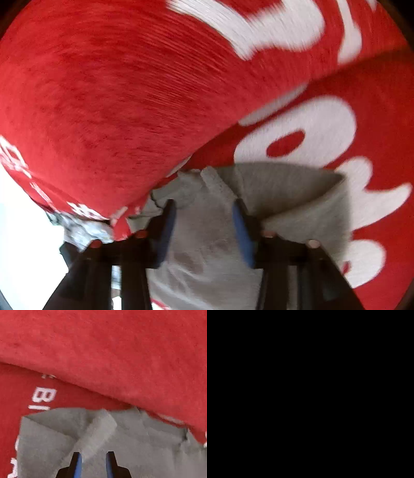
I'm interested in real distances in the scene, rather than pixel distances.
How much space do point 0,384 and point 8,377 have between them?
0.064 feet

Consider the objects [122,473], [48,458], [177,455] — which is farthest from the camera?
[177,455]

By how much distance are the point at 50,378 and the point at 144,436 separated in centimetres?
18.7

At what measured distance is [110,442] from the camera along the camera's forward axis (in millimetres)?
208

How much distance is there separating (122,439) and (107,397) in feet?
0.253

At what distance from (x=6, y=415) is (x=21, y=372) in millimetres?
80

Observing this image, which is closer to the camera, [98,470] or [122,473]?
[122,473]

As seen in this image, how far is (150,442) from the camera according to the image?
0.231 metres

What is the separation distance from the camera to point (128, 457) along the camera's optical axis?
20.4 cm

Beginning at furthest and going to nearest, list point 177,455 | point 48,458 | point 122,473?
point 177,455
point 48,458
point 122,473

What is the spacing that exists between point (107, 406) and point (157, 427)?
9.8 centimetres

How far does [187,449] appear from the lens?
248 mm

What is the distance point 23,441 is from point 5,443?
3.6 cm

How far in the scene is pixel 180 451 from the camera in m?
0.241

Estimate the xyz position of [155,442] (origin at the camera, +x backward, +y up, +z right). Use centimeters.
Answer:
(-23.4, -8.2, 9.2)

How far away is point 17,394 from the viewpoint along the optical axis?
0.682ft

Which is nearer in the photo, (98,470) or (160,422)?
(98,470)

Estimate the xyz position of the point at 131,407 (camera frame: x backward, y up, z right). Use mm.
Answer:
(-258, -24, 50)

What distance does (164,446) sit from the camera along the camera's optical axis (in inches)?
9.22

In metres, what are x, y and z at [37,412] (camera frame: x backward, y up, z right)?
(-0.208, -0.026, -0.101)

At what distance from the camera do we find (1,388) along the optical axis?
0.202m

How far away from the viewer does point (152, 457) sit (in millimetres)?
216
